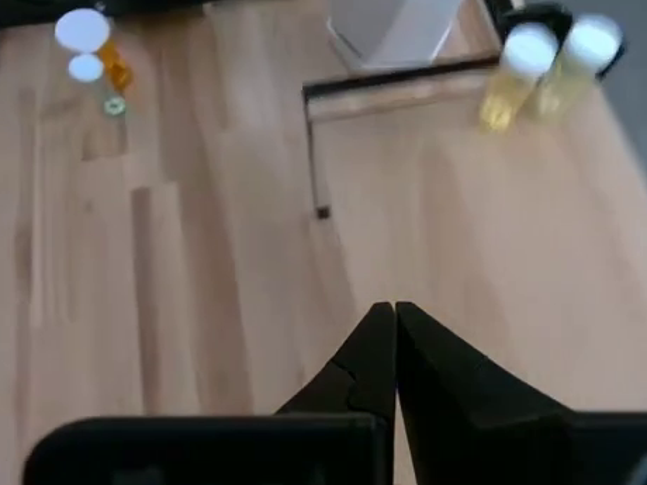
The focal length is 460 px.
From where this photo was taken, how far away is the spot at (86, 162) in centimeters? Say it as you would aloud.
forty-five centimetres
depth of the spot at (620, 114)
I need it in centimeters. Say it as you would aloud.
one hundred forty centimetres
Please report the distance between the lens and the spot at (13, 307). I need it in centimeters. Say it as you would aloud.
forty-one centimetres
